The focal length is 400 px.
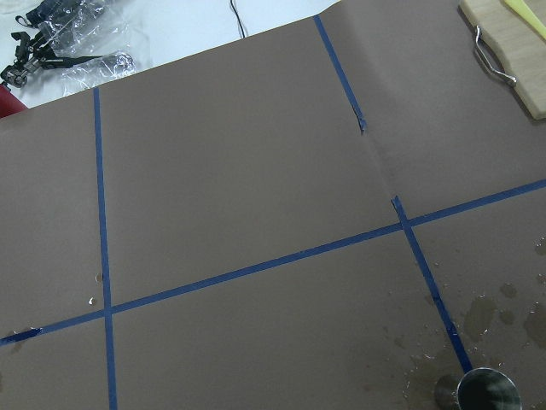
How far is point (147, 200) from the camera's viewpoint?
580 millimetres

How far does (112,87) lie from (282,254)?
42.9cm

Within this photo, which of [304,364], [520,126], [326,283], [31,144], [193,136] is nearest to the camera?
[304,364]

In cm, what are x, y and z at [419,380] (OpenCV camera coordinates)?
(15.7, 18.7, 42.7)

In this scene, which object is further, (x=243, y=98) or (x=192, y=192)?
(x=243, y=98)

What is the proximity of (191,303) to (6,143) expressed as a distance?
0.453 metres

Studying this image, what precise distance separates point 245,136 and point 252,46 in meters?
0.177

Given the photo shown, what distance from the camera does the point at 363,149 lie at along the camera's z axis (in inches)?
21.69

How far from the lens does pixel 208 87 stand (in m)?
0.645

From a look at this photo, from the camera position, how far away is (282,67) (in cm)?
63.5

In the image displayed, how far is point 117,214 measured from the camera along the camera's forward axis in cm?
57.9

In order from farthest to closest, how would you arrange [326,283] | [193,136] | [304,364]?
[193,136], [326,283], [304,364]

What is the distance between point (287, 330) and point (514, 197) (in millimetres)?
323

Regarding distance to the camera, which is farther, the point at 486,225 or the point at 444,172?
the point at 444,172

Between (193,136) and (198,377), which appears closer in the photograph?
(198,377)

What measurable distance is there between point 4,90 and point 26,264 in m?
0.359

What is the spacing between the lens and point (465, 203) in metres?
0.496

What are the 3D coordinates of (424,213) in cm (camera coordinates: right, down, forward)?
(19.0, 0.9, 50.0)

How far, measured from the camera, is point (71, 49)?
825 millimetres

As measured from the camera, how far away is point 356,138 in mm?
560

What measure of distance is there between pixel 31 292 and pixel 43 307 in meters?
0.033

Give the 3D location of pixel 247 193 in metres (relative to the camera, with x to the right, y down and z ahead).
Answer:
(-0.036, -0.019, 0.556)

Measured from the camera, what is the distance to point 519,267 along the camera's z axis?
0.455 metres
